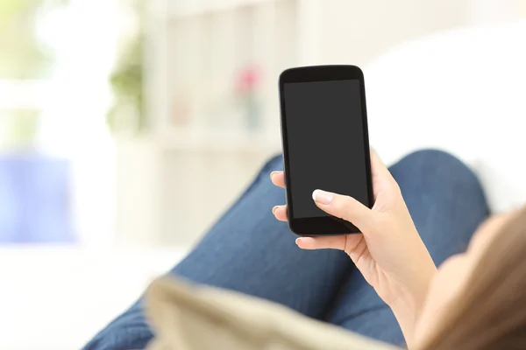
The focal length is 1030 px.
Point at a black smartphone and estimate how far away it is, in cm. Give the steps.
Position in the image: (323, 144)
Edge pixels: (323, 66), (323, 234)
Size in the image = 234 - 66 = 168 px
Real size ≈ 13.5 cm
Distance = focal length * real size / size in the image = 1030 * 13.5 / 168 = 82.8 cm
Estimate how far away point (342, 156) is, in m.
0.824
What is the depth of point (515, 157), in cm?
109.6
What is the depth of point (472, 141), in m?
1.152
